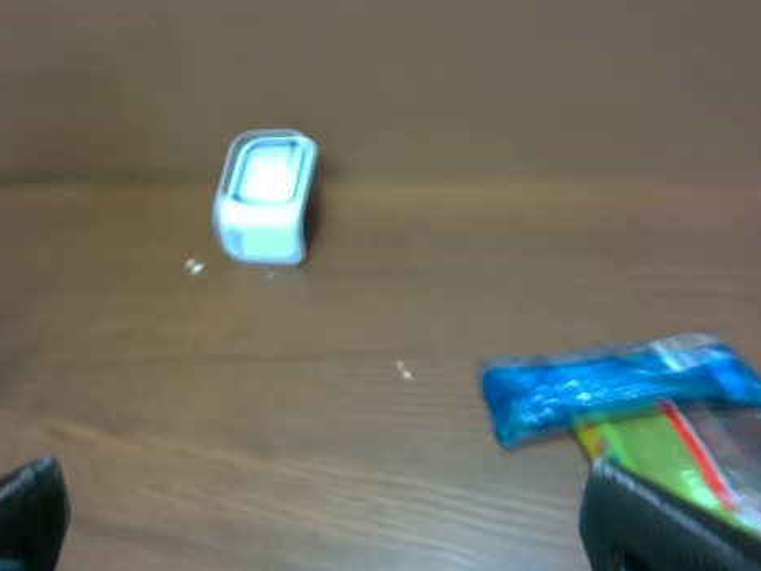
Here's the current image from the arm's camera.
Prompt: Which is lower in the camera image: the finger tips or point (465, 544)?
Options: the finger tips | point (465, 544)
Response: point (465, 544)

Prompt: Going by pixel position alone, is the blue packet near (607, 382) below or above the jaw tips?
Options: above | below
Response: above

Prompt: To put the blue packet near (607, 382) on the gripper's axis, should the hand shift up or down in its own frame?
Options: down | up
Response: down

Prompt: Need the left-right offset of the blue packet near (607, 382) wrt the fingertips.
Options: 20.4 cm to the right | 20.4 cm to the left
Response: 20.4 cm to the right

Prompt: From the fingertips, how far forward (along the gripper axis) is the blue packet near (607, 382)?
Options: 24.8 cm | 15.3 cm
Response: 24.8 cm

